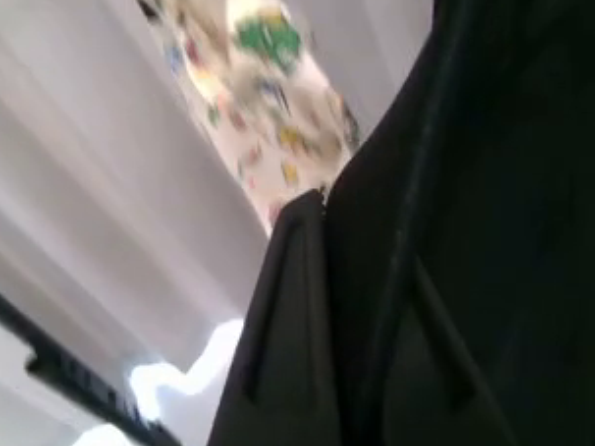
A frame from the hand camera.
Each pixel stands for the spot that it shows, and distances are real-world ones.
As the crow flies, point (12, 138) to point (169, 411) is 2.3ft.
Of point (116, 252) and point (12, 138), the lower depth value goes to point (12, 138).
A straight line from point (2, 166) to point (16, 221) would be 0.4ft long.
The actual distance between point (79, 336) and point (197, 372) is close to 0.9ft.
